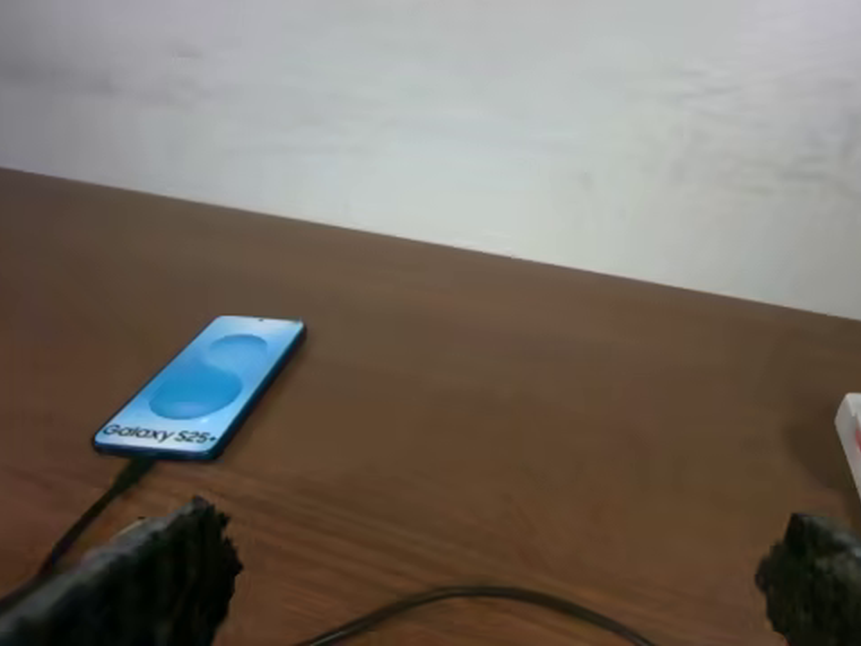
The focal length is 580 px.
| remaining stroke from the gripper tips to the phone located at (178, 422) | 0.23 metres |
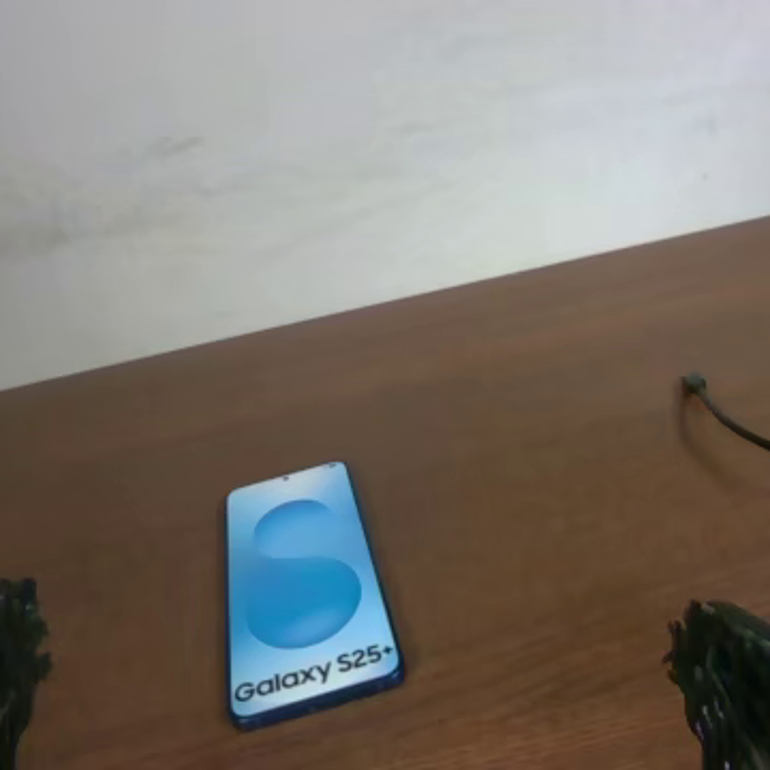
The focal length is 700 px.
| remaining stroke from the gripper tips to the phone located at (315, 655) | 0.15 metres |
